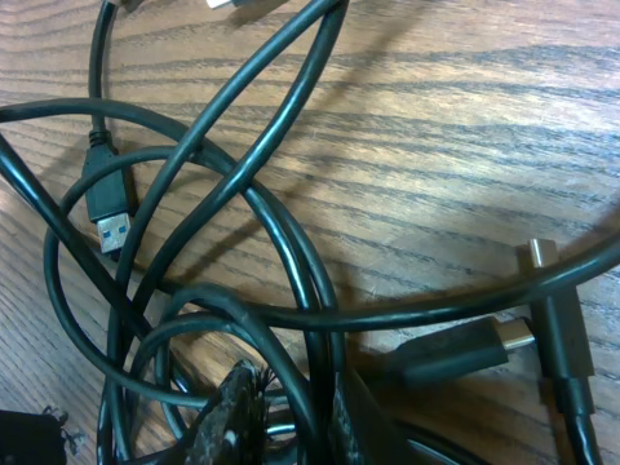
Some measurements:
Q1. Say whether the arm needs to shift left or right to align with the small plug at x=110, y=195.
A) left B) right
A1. A)

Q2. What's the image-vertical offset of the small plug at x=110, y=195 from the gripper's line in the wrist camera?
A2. up: 1.9 centimeters

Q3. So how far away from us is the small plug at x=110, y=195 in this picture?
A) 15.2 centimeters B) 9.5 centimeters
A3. A)

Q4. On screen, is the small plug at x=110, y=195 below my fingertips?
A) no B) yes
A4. A)

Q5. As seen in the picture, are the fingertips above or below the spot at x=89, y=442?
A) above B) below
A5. A)

